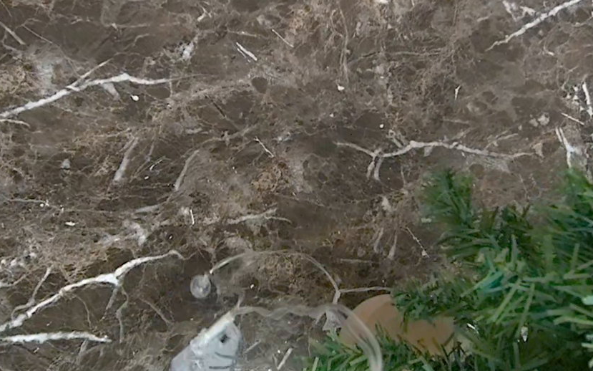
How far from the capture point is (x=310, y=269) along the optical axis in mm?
454

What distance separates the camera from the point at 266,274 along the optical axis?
44.3cm

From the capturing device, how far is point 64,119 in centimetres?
42.5

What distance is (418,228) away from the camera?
48.9 centimetres

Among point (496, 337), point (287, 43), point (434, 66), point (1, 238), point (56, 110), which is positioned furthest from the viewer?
point (434, 66)

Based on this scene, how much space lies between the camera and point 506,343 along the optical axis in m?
0.22

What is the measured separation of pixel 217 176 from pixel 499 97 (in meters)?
0.33

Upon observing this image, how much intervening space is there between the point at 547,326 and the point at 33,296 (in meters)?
0.37

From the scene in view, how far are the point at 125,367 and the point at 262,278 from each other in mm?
132

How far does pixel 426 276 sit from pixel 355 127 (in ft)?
0.51

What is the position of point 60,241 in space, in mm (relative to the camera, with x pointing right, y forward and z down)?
(-201, 406, 44)

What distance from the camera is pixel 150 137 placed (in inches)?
17.34

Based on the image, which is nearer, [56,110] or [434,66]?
[56,110]

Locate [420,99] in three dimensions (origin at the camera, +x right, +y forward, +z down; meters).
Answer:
(0.133, 0.519, -0.088)

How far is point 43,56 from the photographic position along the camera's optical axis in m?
0.43

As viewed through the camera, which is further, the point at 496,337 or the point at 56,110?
the point at 56,110

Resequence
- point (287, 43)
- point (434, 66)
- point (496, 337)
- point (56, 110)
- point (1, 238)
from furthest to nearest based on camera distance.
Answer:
point (434, 66) > point (287, 43) > point (56, 110) > point (1, 238) > point (496, 337)

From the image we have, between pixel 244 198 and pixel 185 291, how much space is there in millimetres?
94

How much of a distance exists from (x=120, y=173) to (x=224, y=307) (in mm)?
145

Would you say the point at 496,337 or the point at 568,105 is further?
the point at 568,105

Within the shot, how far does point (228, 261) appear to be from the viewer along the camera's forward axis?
43.7 cm

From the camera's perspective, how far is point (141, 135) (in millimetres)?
439

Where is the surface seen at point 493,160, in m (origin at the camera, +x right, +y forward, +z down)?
(0.213, 0.527, -0.027)
